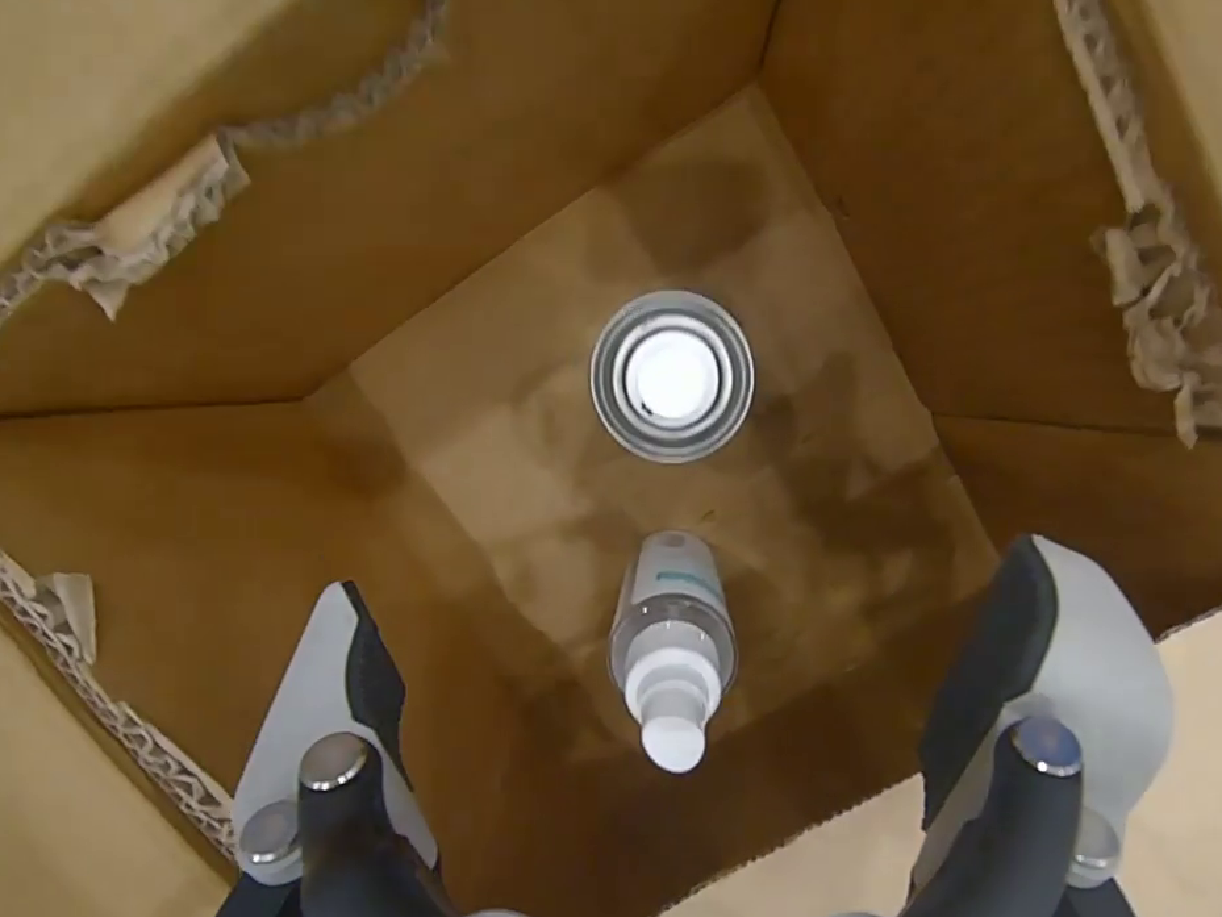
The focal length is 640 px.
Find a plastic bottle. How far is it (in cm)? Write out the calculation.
Location: (674, 636)
Edges: (611, 651), (735, 651)
Apparent size = 735 - 611 = 124 px
Physical size ≈ 3.5 cm
Distance from the camera = focal length × physical size / apparent size = 640 × 3.5 / 124 = 18.1 cm
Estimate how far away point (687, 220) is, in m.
0.246
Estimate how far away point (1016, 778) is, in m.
0.070
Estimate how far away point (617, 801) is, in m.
0.286
